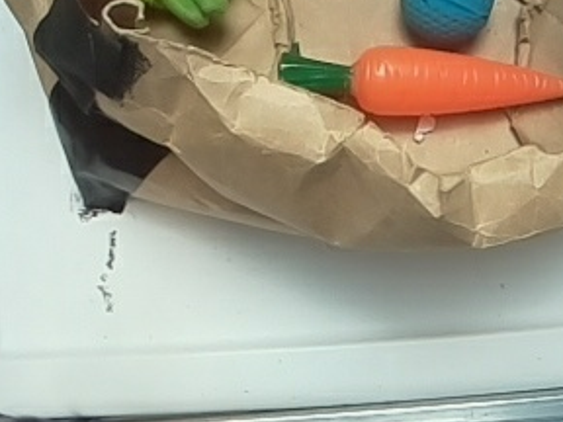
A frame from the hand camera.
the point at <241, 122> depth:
7 inches
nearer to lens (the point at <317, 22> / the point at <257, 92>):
the point at <257, 92>
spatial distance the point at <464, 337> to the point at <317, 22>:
6 inches
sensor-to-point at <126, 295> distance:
11 inches
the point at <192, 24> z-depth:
11 inches
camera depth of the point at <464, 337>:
11 inches
